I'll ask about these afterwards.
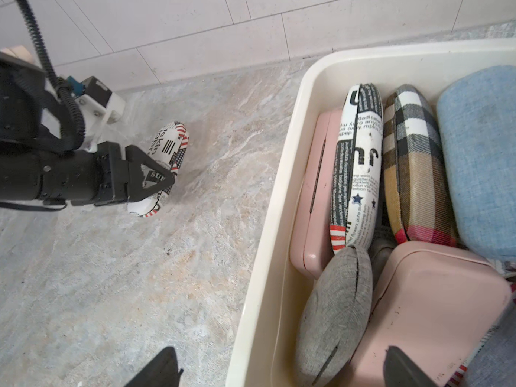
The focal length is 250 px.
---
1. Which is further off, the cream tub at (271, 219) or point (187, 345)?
Point (187, 345).
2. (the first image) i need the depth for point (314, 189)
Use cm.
Approximately 22.9 centimetres.
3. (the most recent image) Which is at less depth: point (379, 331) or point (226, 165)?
Point (379, 331).
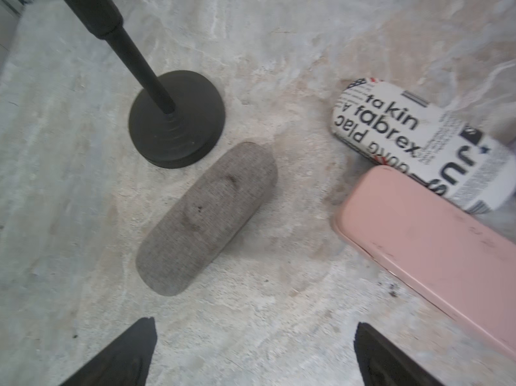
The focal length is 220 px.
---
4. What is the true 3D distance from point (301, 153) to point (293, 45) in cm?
Approximately 13.3 centimetres.
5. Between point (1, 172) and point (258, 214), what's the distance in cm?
Approximately 33.3 centimetres.
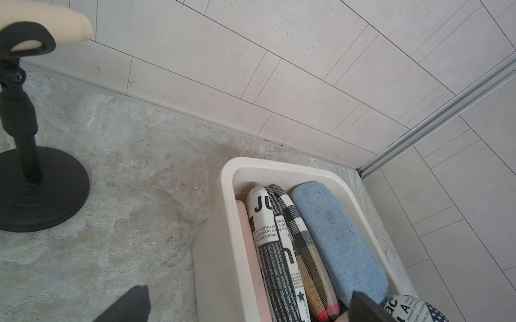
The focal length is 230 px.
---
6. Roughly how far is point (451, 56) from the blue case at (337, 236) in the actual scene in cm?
Approximately 52.7 centimetres.
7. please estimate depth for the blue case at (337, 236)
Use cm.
Approximately 30.2 centimetres.
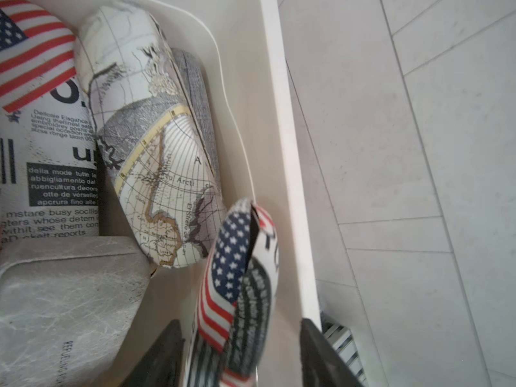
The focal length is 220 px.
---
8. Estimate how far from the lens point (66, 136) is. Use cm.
Approximately 12.9 centimetres.
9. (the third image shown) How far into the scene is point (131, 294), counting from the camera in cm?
Approximately 8.2 centimetres.
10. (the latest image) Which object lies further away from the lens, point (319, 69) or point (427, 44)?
Point (319, 69).
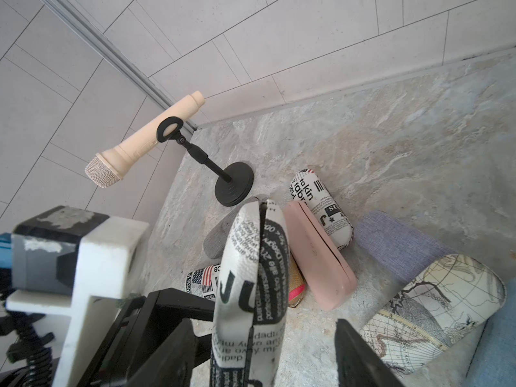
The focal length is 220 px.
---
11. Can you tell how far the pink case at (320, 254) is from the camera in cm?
Approximately 31.0 centimetres.
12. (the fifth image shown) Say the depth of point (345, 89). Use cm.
Approximately 49.8 centimetres.
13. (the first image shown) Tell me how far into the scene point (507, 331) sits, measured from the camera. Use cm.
Approximately 16.0 centimetres.
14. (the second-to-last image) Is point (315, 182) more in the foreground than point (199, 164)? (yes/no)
No.
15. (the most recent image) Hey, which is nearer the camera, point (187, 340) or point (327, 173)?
Point (187, 340).
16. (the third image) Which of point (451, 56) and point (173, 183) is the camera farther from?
Point (451, 56).
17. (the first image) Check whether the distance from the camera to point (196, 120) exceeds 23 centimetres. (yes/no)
Yes.
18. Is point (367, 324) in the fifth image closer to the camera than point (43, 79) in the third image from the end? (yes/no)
Yes.
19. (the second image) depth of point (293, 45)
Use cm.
Approximately 26.8 centimetres.
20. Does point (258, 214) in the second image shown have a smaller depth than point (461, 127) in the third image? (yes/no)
Yes.
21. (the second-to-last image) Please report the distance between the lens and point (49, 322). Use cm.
Approximately 9.9 centimetres.
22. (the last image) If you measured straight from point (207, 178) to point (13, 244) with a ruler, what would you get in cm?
Approximately 56.2 centimetres.
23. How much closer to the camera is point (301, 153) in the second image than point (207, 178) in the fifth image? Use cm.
42.6 centimetres.
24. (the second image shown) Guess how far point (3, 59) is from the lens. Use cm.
Approximately 33.0 centimetres.
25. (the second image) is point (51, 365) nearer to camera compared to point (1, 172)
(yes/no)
Yes.
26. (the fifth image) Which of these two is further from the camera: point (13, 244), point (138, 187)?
Point (138, 187).
